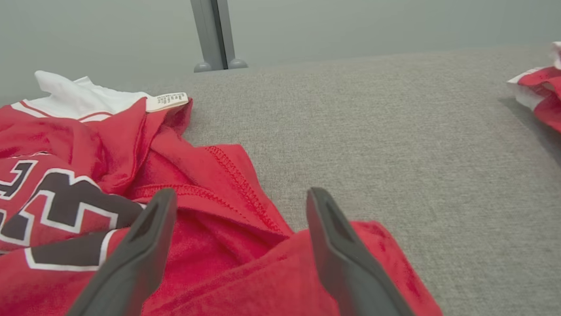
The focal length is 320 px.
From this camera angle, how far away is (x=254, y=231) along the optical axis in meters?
0.139

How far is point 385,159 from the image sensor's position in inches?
8.24

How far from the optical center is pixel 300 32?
2.100ft

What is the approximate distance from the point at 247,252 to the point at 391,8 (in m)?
0.606

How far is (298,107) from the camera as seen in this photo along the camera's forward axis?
267 mm

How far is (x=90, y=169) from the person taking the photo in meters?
0.164

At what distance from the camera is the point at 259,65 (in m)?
0.677

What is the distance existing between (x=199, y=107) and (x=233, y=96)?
3.4 cm

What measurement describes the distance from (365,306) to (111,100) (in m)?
0.281

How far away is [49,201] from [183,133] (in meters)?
0.113

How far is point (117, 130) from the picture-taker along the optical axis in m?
0.197

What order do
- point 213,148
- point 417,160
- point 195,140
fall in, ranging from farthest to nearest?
1. point 195,140
2. point 417,160
3. point 213,148

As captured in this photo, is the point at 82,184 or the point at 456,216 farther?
the point at 456,216

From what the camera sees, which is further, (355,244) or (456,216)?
(456,216)

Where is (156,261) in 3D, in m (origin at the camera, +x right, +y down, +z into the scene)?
(-0.032, 0.026, 0.079)

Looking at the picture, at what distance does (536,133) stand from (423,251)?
5.21 inches

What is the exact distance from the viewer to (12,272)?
4.86 inches

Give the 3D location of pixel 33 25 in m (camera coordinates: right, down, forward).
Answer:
(-0.493, -0.267, 0.588)

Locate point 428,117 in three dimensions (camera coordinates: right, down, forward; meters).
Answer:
(0.103, -0.028, 0.246)

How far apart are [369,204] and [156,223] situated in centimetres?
12.6

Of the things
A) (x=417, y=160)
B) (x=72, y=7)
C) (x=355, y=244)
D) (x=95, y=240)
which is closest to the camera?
(x=355, y=244)

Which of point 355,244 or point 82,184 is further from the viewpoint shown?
point 82,184

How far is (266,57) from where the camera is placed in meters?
0.670
